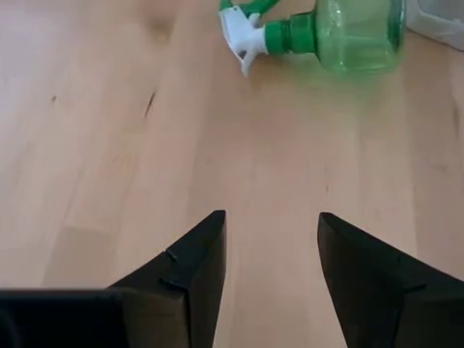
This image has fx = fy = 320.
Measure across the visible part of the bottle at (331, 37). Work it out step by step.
True size: about 15.8 cm
Edges: (225, 37), (402, 37)
Size in pixels = 402 - 225 = 177 px
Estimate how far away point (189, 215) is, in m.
0.250
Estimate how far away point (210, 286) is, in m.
0.080
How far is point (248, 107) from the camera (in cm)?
28.8
